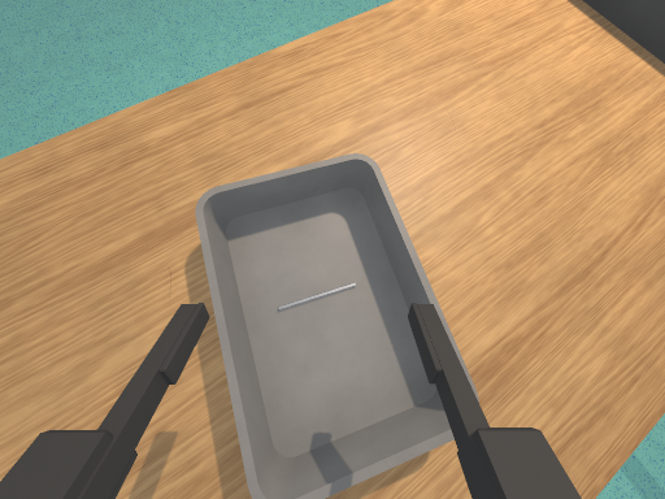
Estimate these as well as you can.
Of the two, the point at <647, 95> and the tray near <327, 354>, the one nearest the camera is the tray near <327, 354>.
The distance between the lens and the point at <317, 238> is twenty-three centimetres.
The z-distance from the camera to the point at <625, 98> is thirty-one centimetres.
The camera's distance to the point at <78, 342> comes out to nineteen centimetres.
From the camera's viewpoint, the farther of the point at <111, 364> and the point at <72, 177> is the point at <72, 177>.
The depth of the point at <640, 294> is twenty-three centimetres.
